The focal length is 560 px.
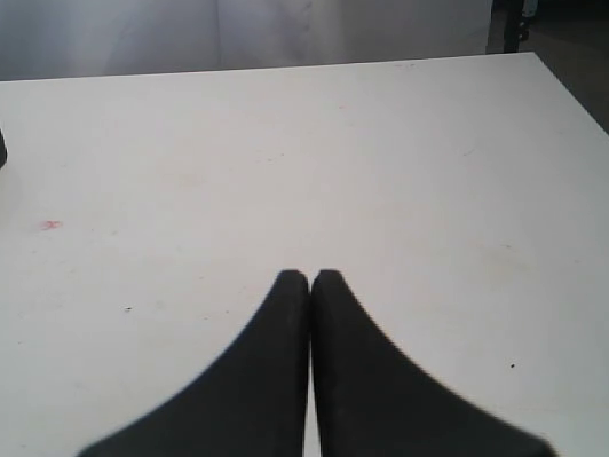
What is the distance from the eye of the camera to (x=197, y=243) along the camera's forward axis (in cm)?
42.1

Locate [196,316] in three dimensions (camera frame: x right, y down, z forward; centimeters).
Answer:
(-6.9, 5.6, 36.4)

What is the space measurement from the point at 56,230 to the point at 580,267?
38.1 cm

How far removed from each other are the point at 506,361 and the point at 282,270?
152mm

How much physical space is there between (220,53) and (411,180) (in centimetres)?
44.5

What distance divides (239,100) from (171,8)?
0.245m

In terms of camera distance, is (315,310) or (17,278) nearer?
(315,310)

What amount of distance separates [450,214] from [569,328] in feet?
0.402

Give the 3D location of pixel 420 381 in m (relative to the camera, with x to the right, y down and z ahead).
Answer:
(0.015, 0.020, 0.076)

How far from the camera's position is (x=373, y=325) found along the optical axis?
0.091 m

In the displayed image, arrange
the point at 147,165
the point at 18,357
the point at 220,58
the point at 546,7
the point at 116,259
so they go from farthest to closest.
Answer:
the point at 546,7 → the point at 220,58 → the point at 147,165 → the point at 116,259 → the point at 18,357

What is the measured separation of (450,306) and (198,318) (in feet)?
0.521

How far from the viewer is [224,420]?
64mm

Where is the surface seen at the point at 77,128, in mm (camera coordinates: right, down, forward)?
(-233, -102, 574)

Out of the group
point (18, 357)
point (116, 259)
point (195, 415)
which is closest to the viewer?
point (195, 415)

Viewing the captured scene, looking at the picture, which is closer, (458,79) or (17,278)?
(17,278)

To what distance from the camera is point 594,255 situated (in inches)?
15.43

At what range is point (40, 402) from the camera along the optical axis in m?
0.319

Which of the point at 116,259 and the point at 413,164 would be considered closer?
the point at 116,259

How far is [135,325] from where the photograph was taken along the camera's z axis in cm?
36.0

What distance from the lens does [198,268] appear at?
1.307 feet

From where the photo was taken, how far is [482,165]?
0.487 metres

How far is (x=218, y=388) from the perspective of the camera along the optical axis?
0.073m
